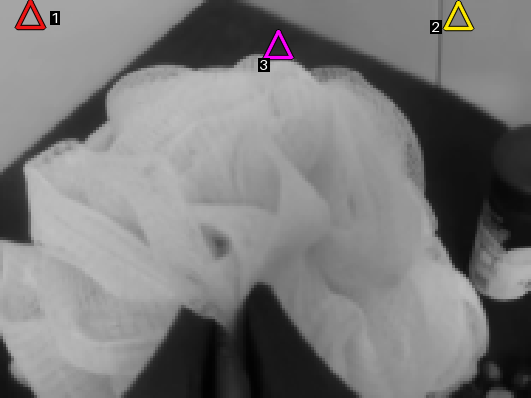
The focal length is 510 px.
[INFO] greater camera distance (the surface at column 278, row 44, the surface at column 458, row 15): surface at column 278, row 44
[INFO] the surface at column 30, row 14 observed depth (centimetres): 59
